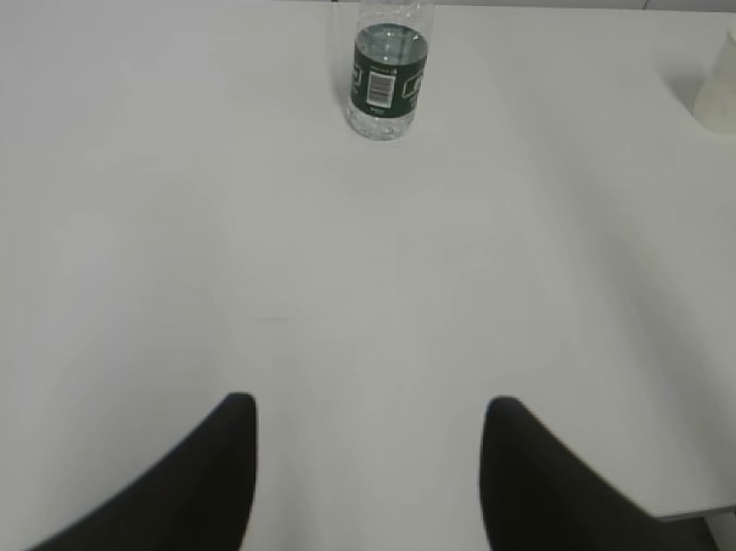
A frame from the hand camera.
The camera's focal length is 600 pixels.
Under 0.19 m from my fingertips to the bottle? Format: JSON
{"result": false}
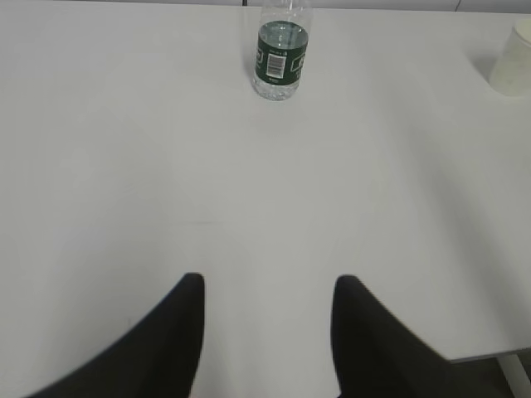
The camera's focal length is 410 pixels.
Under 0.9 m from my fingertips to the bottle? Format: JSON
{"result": true}
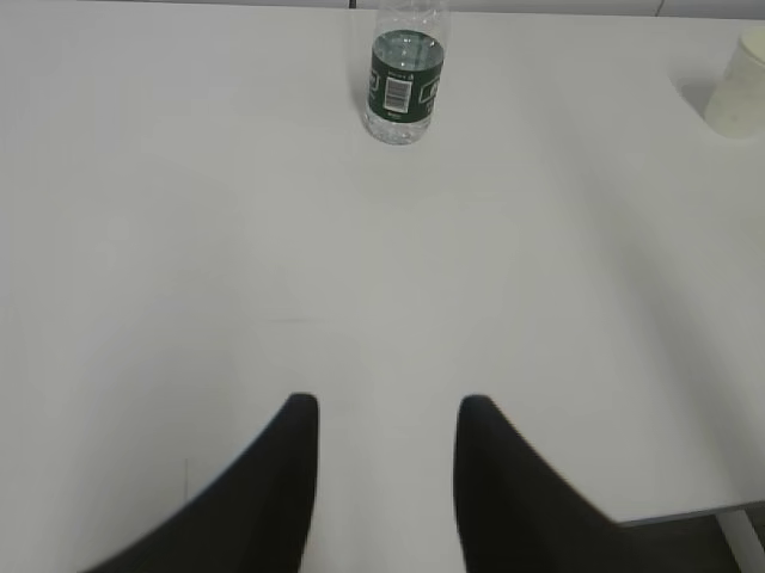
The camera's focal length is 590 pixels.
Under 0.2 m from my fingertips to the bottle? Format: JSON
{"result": false}
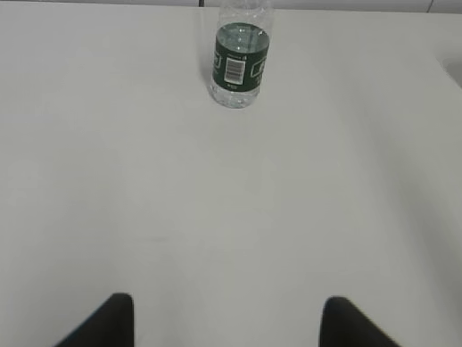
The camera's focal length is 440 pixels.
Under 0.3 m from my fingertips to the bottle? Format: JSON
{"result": false}
